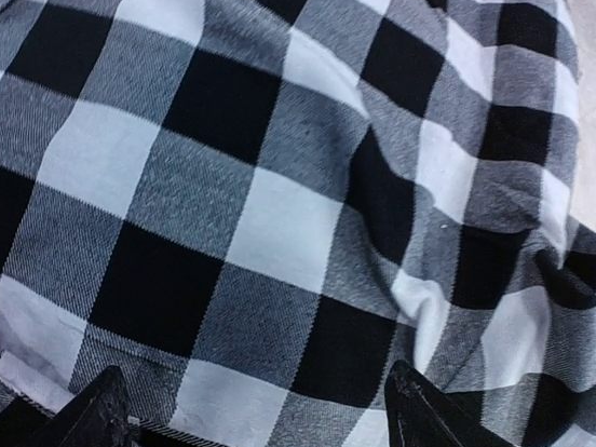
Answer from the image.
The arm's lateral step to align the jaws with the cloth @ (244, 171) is 4 millimeters left.
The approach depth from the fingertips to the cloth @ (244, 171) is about 73 millimeters.
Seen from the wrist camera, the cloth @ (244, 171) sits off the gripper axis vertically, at 31 millimeters up.
